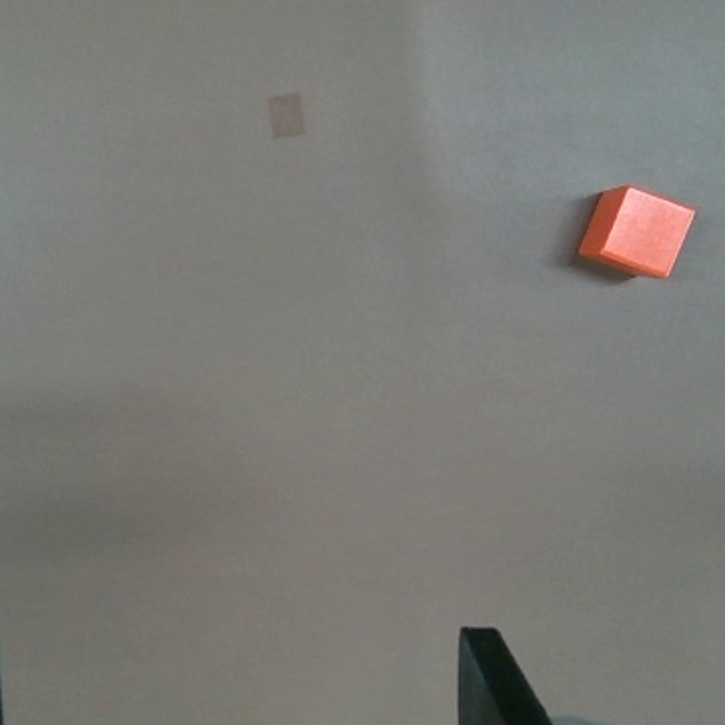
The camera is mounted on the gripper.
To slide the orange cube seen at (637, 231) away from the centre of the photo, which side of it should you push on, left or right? left
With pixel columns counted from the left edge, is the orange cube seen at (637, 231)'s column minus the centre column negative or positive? positive
